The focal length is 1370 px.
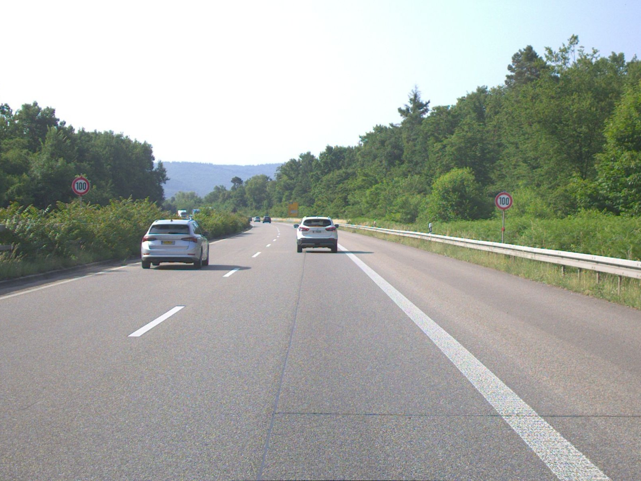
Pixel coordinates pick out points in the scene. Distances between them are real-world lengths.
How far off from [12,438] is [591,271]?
22152 mm

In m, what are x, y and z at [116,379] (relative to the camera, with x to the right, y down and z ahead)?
(-1.92, 1.29, 12.92)

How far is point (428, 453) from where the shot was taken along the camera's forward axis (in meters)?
8.98

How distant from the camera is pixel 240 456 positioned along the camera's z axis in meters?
8.79

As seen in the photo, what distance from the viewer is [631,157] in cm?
5509

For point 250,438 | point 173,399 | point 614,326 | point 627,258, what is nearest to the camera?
point 250,438

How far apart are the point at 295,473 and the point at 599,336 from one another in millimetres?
10317

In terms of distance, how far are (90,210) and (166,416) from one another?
1326 inches

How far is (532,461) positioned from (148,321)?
11707mm

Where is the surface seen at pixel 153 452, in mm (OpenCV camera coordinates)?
(-1089, 1374, 8978)

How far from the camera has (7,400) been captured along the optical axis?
37.5 feet

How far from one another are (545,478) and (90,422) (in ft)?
12.2

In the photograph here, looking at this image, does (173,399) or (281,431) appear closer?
(281,431)

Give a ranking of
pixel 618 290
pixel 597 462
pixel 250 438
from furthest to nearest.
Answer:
pixel 618 290, pixel 250 438, pixel 597 462

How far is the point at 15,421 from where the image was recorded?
10250 mm

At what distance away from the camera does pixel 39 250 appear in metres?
35.3

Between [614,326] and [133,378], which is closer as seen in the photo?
[133,378]

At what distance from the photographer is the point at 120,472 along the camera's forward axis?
8279 millimetres

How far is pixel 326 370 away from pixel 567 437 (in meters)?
4.34

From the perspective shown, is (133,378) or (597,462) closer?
(597,462)

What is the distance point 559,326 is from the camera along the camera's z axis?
19617mm

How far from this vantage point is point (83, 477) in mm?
8052

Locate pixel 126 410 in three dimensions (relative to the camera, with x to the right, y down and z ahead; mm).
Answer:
(-1538, 1339, 10910)
